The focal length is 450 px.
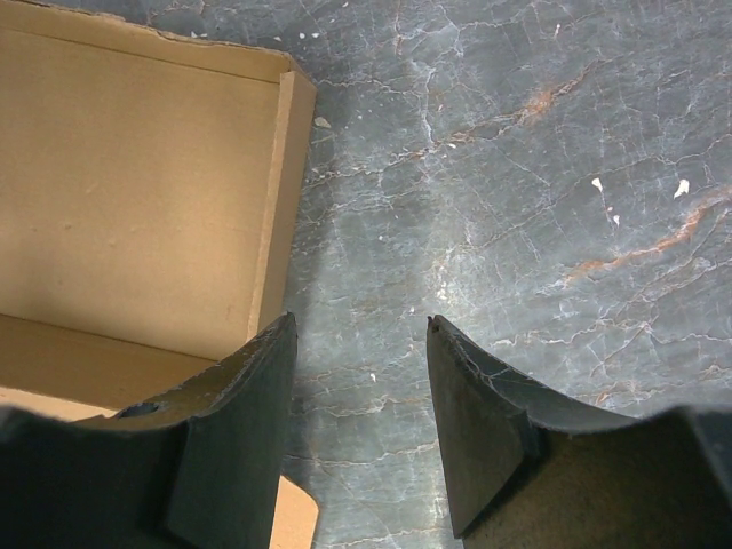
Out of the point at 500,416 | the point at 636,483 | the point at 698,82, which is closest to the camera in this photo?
the point at 636,483

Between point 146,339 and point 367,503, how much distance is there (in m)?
0.193

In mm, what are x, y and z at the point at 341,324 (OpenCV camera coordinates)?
(-16, 31, 285)

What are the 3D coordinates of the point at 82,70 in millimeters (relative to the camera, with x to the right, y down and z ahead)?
(-162, -118, 253)

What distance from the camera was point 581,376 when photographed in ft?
0.935

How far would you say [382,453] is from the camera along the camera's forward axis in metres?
0.308

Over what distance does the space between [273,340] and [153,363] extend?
195 mm

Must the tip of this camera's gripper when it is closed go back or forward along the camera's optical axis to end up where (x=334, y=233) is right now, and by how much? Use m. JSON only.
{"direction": "forward", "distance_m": 0.121}

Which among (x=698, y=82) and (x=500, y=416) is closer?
(x=500, y=416)

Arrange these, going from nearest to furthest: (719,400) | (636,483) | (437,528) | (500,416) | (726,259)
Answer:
(636,483)
(500,416)
(726,259)
(719,400)
(437,528)

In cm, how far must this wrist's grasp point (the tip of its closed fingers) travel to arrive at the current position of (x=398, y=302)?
13.2

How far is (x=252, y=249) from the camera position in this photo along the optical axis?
0.275 meters

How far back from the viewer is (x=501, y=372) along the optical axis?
0.095 meters

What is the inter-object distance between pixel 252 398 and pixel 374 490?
26.4 centimetres

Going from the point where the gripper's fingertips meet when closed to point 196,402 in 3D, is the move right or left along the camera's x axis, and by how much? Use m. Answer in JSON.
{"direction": "left", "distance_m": 0.028}

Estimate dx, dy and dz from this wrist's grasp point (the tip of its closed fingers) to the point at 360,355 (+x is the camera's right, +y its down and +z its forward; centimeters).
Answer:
(-0.1, 3.4, 14.1)

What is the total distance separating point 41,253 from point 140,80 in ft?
0.422

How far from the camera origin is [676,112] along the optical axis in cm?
24.2

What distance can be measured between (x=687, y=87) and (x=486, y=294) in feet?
0.508

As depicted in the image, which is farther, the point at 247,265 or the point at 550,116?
the point at 247,265

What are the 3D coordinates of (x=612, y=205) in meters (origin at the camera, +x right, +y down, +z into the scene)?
(0.143, -0.041, 0.257)

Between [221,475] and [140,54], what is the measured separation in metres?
0.258

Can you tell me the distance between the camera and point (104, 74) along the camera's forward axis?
0.829 ft

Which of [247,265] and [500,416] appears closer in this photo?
[500,416]

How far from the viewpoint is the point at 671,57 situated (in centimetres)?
23.5

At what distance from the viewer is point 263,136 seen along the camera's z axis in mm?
257

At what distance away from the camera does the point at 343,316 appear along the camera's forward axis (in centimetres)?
28.4
